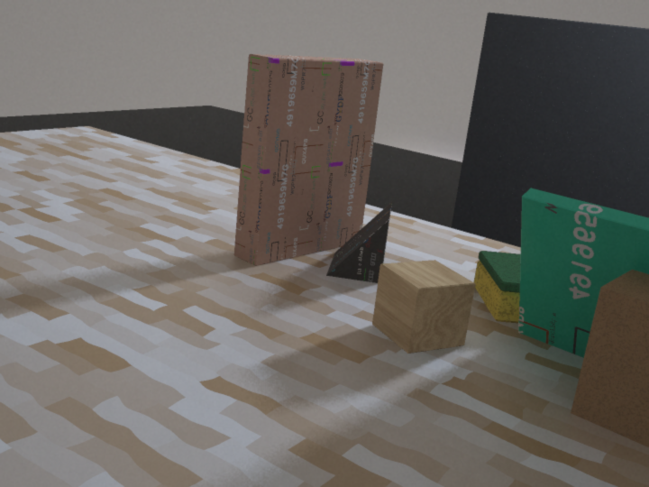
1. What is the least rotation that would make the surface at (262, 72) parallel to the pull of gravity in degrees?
0 degrees
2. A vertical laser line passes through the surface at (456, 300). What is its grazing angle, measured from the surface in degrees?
0 degrees
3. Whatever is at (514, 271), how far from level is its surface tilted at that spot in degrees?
0 degrees
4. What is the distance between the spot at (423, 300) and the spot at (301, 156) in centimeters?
15.3 cm
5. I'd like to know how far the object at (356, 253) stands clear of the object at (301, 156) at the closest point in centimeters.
0.6 cm
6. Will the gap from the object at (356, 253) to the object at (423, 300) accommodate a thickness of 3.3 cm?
yep
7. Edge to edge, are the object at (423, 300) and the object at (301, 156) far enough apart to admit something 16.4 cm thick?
nope
